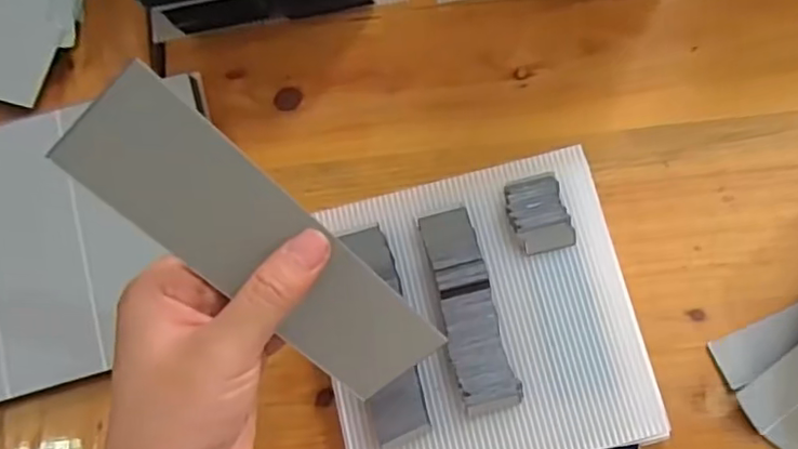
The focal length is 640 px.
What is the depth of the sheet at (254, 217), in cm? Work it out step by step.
Opposite edges: (91, 106), (398, 378)
Physical size ≈ 16.1 cm
Apparent size = √((398 - 91)² + (378 - 106)²) = 410 px
Depth = focal length · physical size / apparent size = 640 · 16.1 / 410 = 25.1 cm
